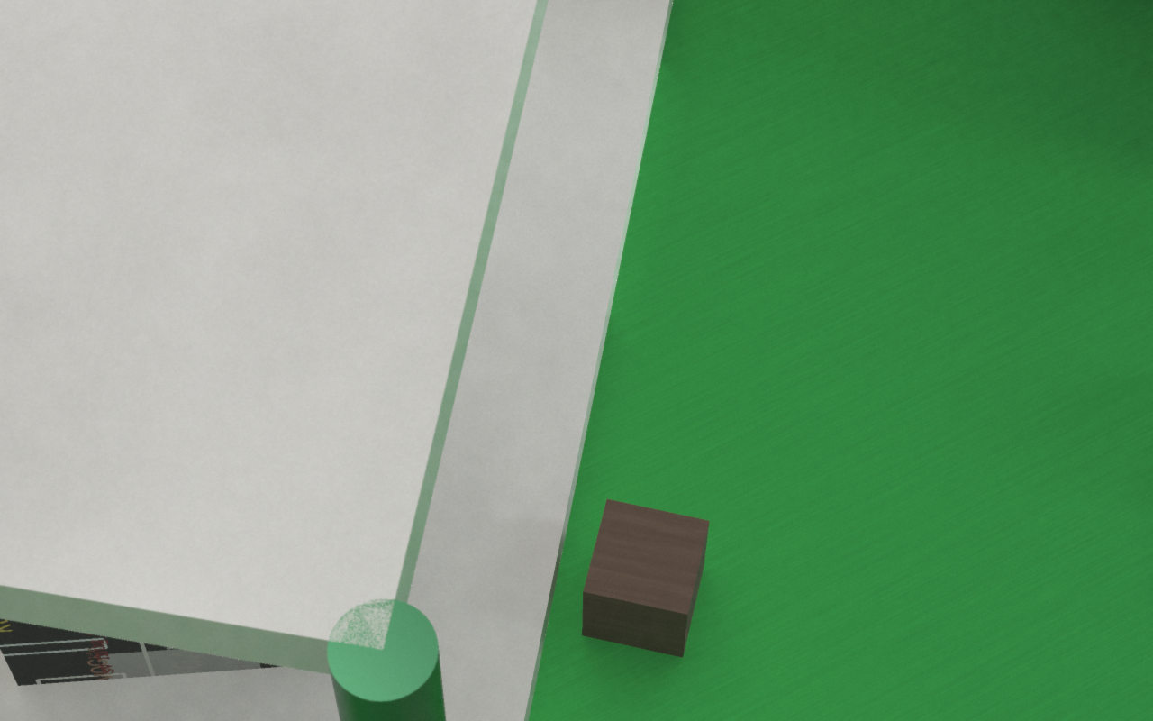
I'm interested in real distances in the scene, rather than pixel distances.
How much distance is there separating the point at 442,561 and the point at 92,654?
9.6 centimetres

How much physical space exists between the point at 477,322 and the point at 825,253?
108mm

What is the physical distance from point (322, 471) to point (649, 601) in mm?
269

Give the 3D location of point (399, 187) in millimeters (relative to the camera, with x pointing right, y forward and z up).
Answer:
(-29, 401, 29)

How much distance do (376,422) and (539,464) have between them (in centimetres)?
29.2

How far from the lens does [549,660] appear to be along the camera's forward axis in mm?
654

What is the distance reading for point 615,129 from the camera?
72.7 centimetres

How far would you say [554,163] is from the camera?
28.36 inches

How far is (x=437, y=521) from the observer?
660 mm

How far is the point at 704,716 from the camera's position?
2.120ft

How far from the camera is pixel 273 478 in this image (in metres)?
0.373

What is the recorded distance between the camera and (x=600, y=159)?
28.39 inches

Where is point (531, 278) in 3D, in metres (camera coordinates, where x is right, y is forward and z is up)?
(-0.013, 0.700, 0.023)

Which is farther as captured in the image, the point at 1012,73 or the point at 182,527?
the point at 1012,73

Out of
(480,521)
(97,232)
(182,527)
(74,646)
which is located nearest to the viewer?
(182,527)

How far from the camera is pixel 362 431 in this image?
0.378 m

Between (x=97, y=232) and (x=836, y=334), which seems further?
(x=836, y=334)

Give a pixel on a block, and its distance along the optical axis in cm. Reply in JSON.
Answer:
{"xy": [644, 578], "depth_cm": 63.6}
